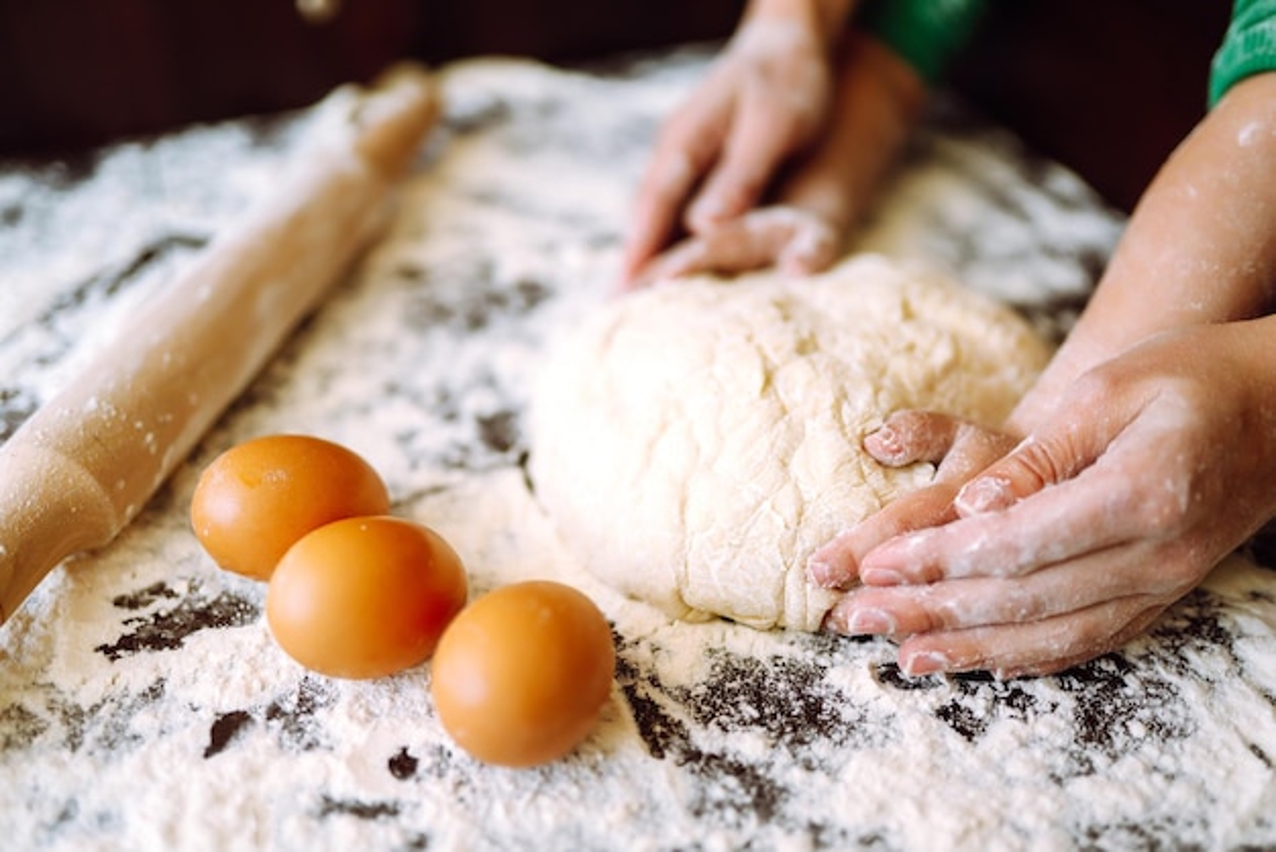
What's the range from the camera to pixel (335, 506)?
48 centimeters
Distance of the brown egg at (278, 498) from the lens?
47 centimeters
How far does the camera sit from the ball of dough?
48 centimeters
